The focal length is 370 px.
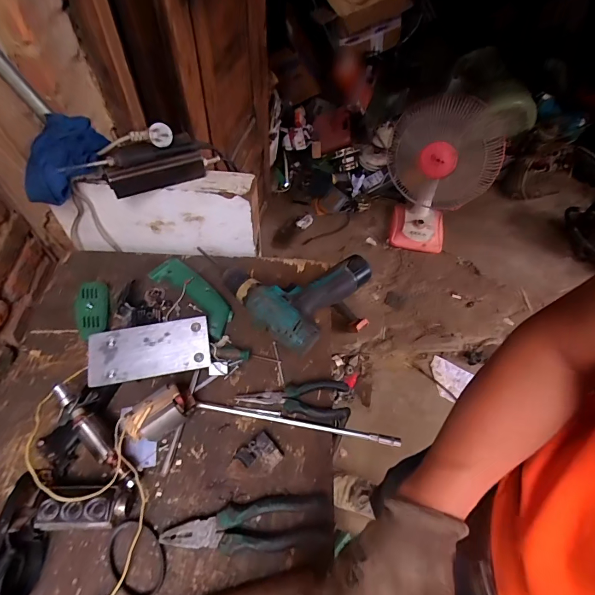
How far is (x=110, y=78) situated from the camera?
76.7cm

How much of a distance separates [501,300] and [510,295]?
0.05 m

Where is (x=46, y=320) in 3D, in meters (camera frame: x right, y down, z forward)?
(-0.401, 0.036, 0.590)

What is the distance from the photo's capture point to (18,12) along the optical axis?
0.55 metres

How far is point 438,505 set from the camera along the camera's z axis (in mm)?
291

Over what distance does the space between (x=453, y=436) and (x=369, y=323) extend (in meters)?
1.13

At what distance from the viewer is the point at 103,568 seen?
416 mm

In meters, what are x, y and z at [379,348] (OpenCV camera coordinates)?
(0.322, 0.200, 1.449)

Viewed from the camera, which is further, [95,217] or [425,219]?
[425,219]

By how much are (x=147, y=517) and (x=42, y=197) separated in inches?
19.37

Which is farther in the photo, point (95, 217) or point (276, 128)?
point (276, 128)

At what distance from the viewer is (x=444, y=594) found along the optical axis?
0.854 feet

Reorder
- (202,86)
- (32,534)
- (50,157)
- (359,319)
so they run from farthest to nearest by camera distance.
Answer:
(359,319) → (202,86) → (50,157) → (32,534)

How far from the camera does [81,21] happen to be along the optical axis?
688 mm

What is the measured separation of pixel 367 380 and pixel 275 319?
3.170ft

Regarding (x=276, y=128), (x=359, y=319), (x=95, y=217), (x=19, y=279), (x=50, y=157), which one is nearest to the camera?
(x=50, y=157)

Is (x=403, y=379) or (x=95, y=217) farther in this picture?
(x=403, y=379)

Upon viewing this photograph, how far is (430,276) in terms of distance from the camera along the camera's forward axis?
62.91 inches

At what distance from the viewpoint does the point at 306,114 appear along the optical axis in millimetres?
2103

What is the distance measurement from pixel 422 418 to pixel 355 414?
0.26 m

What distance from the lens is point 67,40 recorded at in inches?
27.25

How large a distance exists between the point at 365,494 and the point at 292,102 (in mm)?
1914

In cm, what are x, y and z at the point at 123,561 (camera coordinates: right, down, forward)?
(-20.0, 30.4, 42.6)
